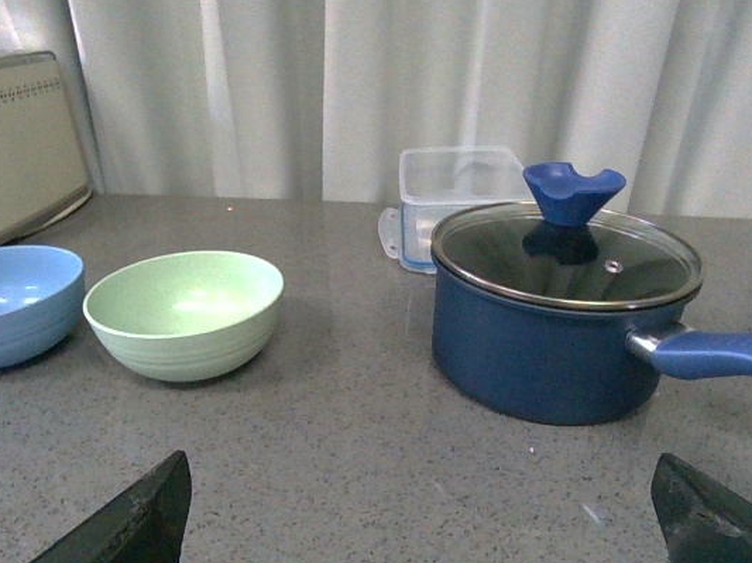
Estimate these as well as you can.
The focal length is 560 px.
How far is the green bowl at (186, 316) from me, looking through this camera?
43.0 cm
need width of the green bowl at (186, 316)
12.2 cm
